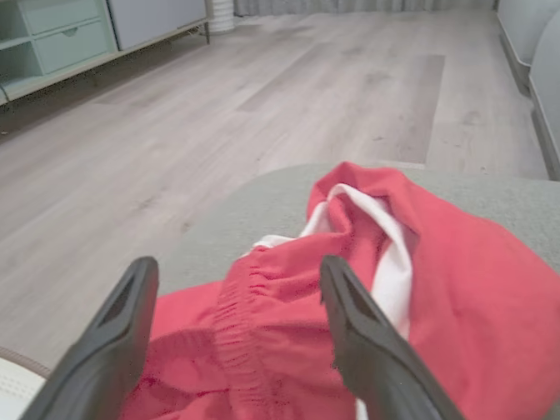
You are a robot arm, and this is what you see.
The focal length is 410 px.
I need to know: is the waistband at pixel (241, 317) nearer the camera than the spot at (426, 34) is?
Yes.
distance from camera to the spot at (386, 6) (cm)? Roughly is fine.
333
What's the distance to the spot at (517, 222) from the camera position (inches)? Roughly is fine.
11
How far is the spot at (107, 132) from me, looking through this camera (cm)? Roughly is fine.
152
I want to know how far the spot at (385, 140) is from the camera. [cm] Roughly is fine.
131
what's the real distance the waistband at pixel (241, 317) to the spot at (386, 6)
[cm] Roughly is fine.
365
